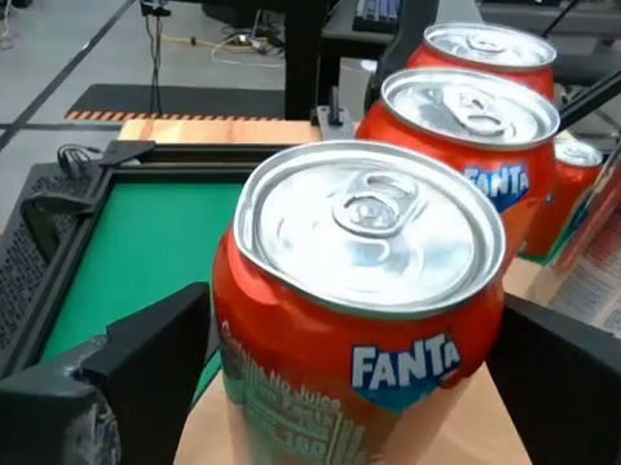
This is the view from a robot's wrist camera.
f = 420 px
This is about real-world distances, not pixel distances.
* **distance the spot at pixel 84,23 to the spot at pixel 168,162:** 3.89 meters
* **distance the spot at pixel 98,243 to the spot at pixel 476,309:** 0.45 meters
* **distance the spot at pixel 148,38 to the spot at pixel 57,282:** 3.60 meters
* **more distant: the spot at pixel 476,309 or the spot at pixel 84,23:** the spot at pixel 84,23
